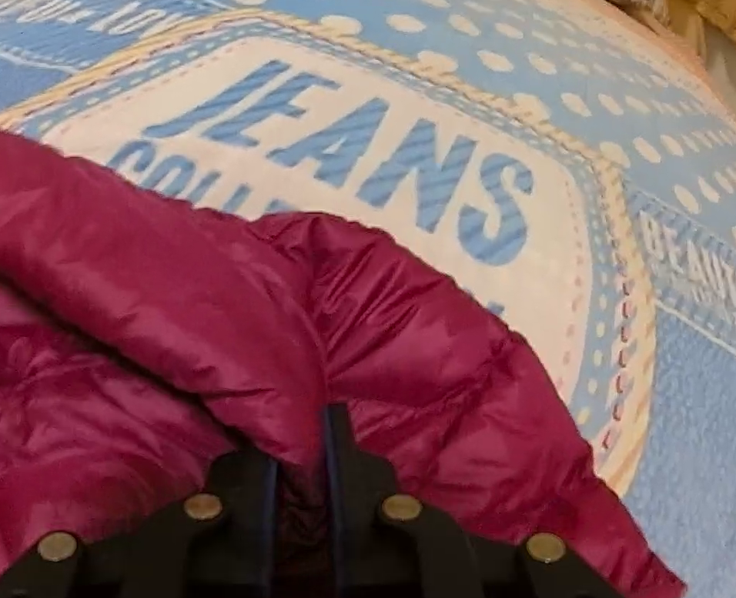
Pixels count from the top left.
Verify: point (409, 348) has smaller depth from the camera than point (204, 109). Answer yes or no.
Yes
Point (430, 256) vs point (179, 446), which is nearer the lens?
Point (179, 446)
Camera-to-point (470, 123) range?
26.1 centimeters
I'd like the distance from the camera to point (212, 296).
10.2 centimeters
How far does point (168, 322) lie from the point of view of this shot?
9.2 centimeters
